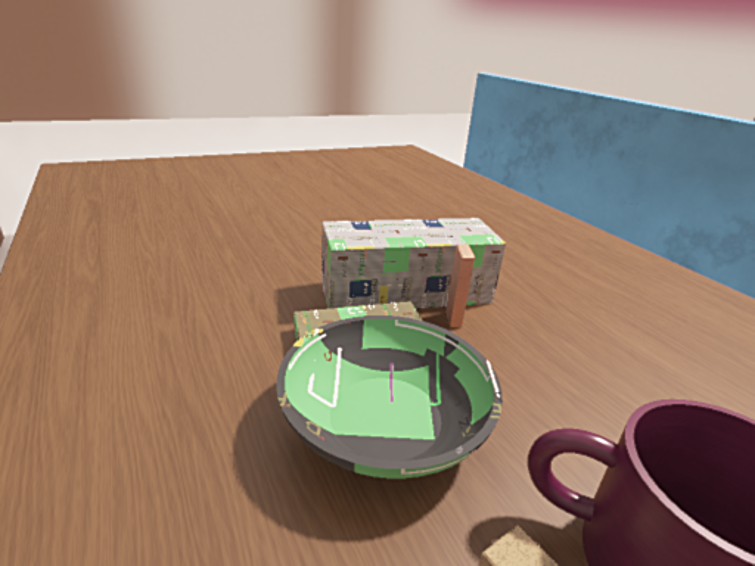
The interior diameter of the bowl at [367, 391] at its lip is 0.108 m.
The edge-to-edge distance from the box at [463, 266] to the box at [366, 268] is 0.007 m.
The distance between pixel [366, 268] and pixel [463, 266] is 0.069 m.
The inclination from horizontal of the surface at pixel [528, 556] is 0 deg.
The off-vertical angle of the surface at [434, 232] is 90 deg.
